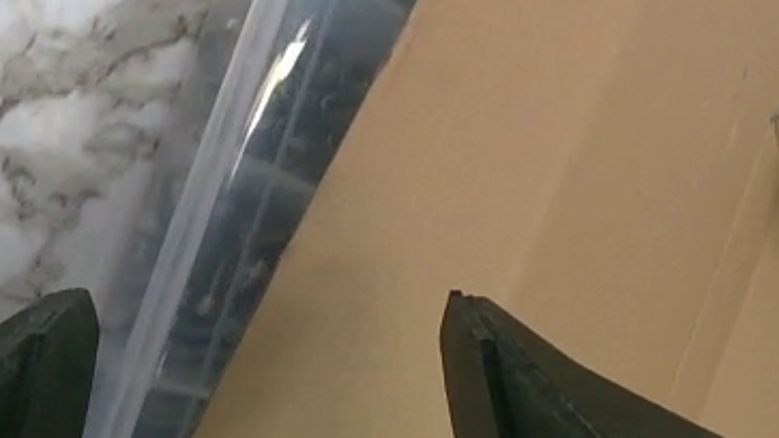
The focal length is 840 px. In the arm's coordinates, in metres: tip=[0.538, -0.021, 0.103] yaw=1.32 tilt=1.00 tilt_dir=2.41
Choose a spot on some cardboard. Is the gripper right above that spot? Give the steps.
Cardboard: pixel (563, 153)
Going straight down, the gripper lands at: (168, 291)
Offset right in the picture ≈ 0.106 m
Offset up in the picture ≈ 0.031 m
Picture right, in the arm's axes = (cos(yaw), sin(yaw)) = (cos(1.32), sin(1.32)) = (0.248, 0.969)
Picture up, in the arm's axes = (-sin(yaw), cos(yaw)) = (-0.969, 0.248)
Move = offset right * picture right + offset up * picture up = 0.106 * (0.248, 0.969) + 0.031 * (-0.969, 0.248) = (-0.004, 0.110) m
New position = tip + move = (0.538, -0.021) + (-0.004, 0.110) = (0.534, 0.089) m
Distance to move = sqrt((-0.004)^2 + 0.110^2) = 0.110 m
Lined up (within 0.02 m)? 0.110 >= 0.02, so no
